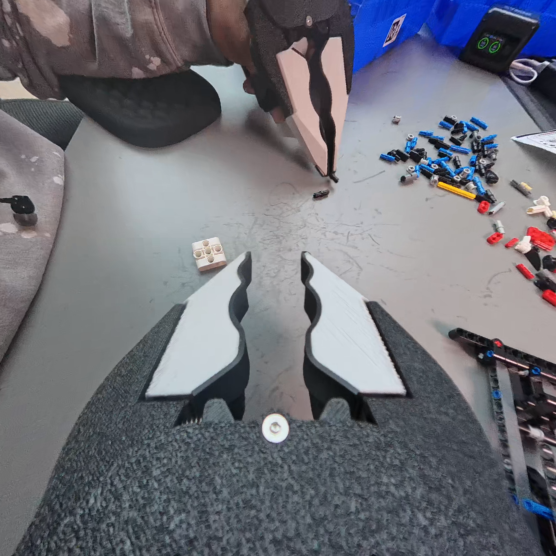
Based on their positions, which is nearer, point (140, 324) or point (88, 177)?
point (140, 324)

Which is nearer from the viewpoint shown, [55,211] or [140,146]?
[55,211]

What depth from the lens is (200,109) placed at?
0.836ft

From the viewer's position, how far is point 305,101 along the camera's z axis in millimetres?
200

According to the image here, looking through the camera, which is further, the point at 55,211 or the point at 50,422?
the point at 55,211

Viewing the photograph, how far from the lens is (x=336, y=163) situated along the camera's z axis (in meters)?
0.235

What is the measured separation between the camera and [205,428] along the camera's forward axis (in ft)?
0.169

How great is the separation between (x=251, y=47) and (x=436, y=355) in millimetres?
276

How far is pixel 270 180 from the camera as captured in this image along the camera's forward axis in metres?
0.240

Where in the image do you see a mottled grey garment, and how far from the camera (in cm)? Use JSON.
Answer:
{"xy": [27, 232], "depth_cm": 17.3}

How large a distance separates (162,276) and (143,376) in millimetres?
134

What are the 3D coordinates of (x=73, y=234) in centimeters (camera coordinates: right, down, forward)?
(-17.0, -3.7, 19.4)

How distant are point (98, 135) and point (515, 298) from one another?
43.2 centimetres

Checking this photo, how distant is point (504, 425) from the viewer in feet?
0.488

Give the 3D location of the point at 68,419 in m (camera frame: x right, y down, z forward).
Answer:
(-0.126, 0.085, 0.140)

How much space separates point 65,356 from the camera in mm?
155

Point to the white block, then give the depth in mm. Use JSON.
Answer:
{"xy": [208, 253], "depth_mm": 196}

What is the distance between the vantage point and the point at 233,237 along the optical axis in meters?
0.207

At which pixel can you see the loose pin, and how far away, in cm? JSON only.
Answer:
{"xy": [321, 194], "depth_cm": 23.1}

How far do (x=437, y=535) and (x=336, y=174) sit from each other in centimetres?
26.6
